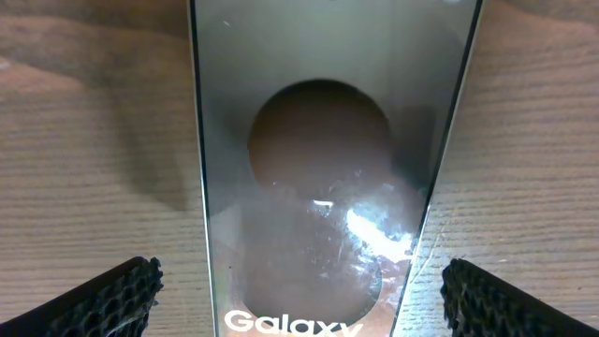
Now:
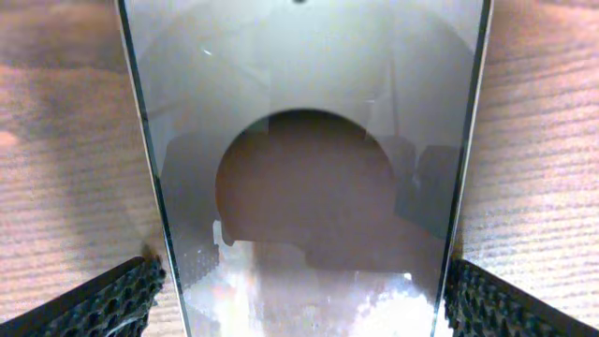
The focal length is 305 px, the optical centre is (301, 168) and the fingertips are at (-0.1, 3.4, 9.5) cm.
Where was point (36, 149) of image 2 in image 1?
[96, 95]
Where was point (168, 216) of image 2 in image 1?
[207, 173]
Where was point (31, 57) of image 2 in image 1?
[102, 17]
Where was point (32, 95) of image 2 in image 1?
[99, 48]
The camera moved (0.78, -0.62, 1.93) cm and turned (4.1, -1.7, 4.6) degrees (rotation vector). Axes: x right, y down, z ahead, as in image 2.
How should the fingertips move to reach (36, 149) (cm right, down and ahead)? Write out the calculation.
In image 1: (96, 95)
Lens distortion: small
With the camera's turn undone = (96, 95) rotated by (-4.1, 1.7, -4.6) degrees = (107, 135)
Disparity in x = 107 - 36 = 71 px
Pixels from centre = 107 - 301 = -194 px
Depth = (focal length × move right - pixels from centre × move ahead) / disparity = (305 × 0.78 - (-194) × 1.93) / 71 = (237.9 - (-374.42)) / 71 = 612.32 / 71 = 8.6 cm
Right of the camera = (x - centre x) × depth / focal length = (36 - 301) × 8.6 / 305 = -7.5 cm
Down from the camera = (y - centre y) × depth / focal length = (149 - 168) × 8.6 / 305 = -0.5 cm
Offset = (right, down, depth) - fingertips = (-7.5, -0.5, 8.6) - (-0.1, 3.4, 9.5) = (-7.4, -3.9, -0.9) cm
If I closed now, would that point be between the fingertips? no
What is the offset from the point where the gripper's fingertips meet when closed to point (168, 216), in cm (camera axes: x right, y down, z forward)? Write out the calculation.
In image 1: (207, 173)
Lens distortion: small
With the camera's turn undone = (207, 173) rotated by (-4.1, 1.7, -4.6) degrees = (218, 202)
Disparity in x = 218 - 168 = 50 px
Pixels from centre = 218 - 301 = -83 px
Depth = (focal length × move right - pixels from centre × move ahead) / disparity = (305 × 0.78 - (-83) × 1.93) / 50 = (237.9 - (-160.19)) / 50 = 398.09 / 50 = 8.0 cm
Right of the camera = (x - centre x) × depth / focal length = (168 - 301) × 8.0 / 305 = -3.5 cm
Down from the camera = (y - centre y) × depth / focal length = (216 - 168) × 8.0 / 305 = 1.3 cm
Offset = (right, down, depth) - fingertips = (-3.5, 1.3, 8.0) - (-0.1, 3.4, 9.5) = (-3.4, -2.1, -1.5) cm
If I closed now, would that point be between the fingertips? no
